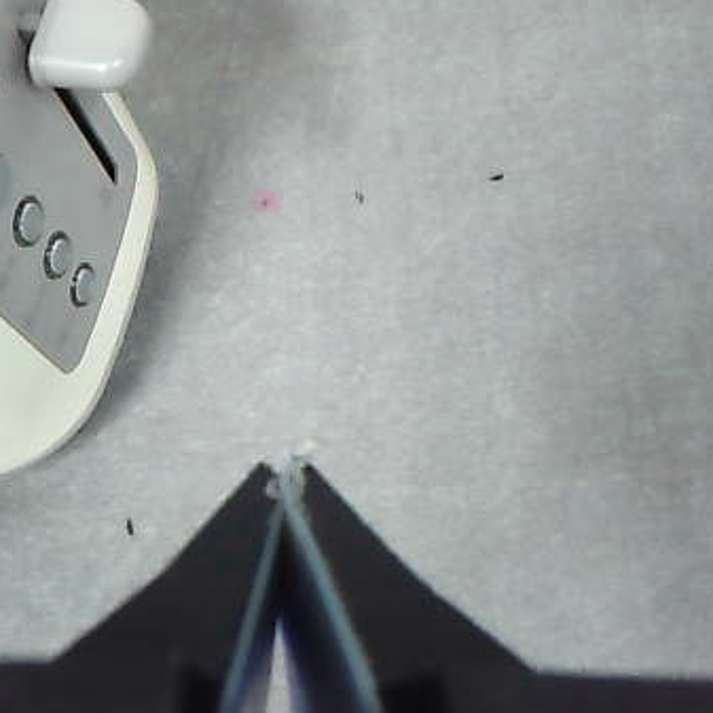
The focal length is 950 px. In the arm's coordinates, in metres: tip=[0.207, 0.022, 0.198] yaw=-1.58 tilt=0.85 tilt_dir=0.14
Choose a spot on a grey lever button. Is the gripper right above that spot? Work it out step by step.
Grey lever button: at (89, 41)
Where the gripper would land: (391, 648)
Gap right in the picture ≈ -0.063 m
Gap up in the picture ≈ 0.132 m
Picture right, in the arm's axes = (cos(yaw), sin(yaw)) = (cos(-1.58), sin(-1.58)) = (-0.009, -1.000)
Picture up, in the arm's axes = (-sin(yaw), cos(yaw)) = (1.000, -0.009)
Move = gap right × picture right + gap up × picture up = -0.063 × (-0.009, -1.000) + 0.132 × (1.000, -0.009) = (0.133, 0.062) m
Target = tip + move = (0.207, 0.022) + (0.133, 0.062) = (0.340, 0.084) m
Length of the move = √(0.133² + 0.062²) = 0.147 m
Lined up (within 0.02 m)? 0.147 ≥ 0.02, so no
